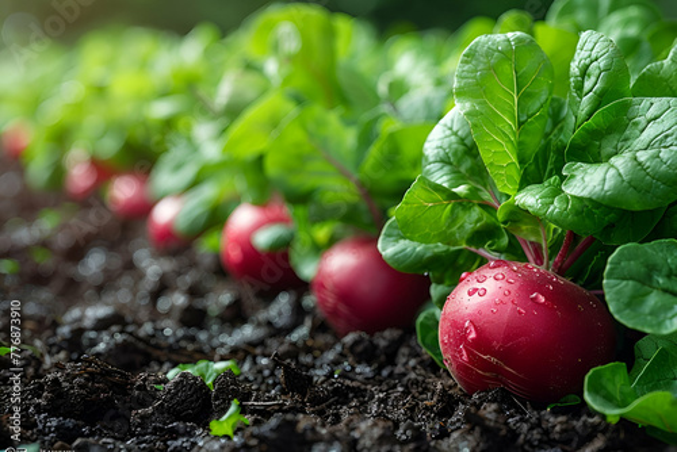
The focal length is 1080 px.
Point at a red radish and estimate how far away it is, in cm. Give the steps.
Pixel: (523, 332)
Edges: (440, 321), (615, 343)
Size in the image = sqrt((615 - 440)**2 + (343 - 321)**2) = 176 px
Actual size ~ 3.9 cm
Depth = focal length * actual size / size in the image = 1080 * 3.9 / 176 = 23.9 cm
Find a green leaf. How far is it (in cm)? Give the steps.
Pixel: (505, 102)
Edges: (501, 35), (509, 194)
Size in the image = sqrt((509 - 501)**2 + (194 - 35)**2) = 159 px
Actual size ~ 3.6 cm
Depth = focal length * actual size / size in the image = 1080 * 3.6 / 159 = 24.5 cm
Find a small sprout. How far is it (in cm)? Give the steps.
Pixel: (206, 370)
Edges: (167, 372), (238, 368)
Size in the image = sqrt((238 - 167)**2 + (372 - 368)**2) = 71 px
Actual size ~ 1.9 cm
Depth = focal length * actual size / size in the image = 1080 * 1.9 / 71 = 28.9 cm
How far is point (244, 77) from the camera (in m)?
0.370
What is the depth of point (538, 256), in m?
0.257
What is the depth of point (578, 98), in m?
0.246
